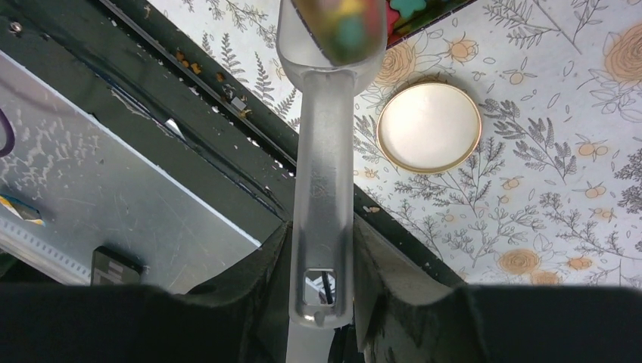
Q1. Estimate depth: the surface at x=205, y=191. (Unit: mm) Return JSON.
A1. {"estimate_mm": 390}

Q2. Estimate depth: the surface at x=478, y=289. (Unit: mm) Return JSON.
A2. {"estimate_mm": 34}

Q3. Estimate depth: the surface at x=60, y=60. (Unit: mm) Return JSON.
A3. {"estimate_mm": 326}

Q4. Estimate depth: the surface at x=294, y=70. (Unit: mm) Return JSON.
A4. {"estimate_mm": 168}

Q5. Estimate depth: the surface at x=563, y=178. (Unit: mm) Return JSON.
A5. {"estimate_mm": 286}

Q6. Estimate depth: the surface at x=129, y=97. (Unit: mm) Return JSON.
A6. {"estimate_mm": 337}

